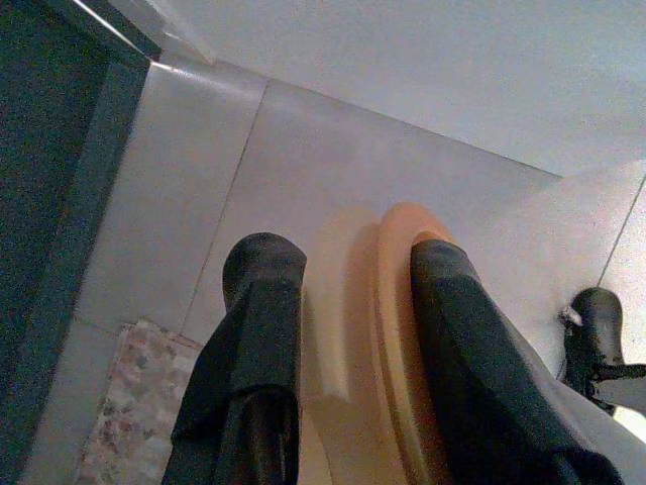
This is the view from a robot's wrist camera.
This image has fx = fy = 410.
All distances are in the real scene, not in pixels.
How much is the distance from pixel x=450, y=307 to pixel x=397, y=17?
=> about 0.335 meters
Please tell me the depth of pixel x=154, y=240 as seen from the camera.
=> about 0.670 meters
the depth at pixel x=397, y=17?
=> about 0.334 meters
Pixel x=55, y=261 vs pixel x=450, y=307: is the first one nearer the camera? Answer yes or no.
=> no
Tell me the distance from the viewpoint to pixel x=435, y=146.
=> about 0.607 meters
How far is pixel x=498, y=277 from me, looking through this camera?
=> about 0.607 meters
So how far away from us is pixel x=387, y=328 in this picture?
=> about 0.067 meters
How far off is pixel x=387, y=328 from pixel x=154, y=240?
=> about 0.669 meters
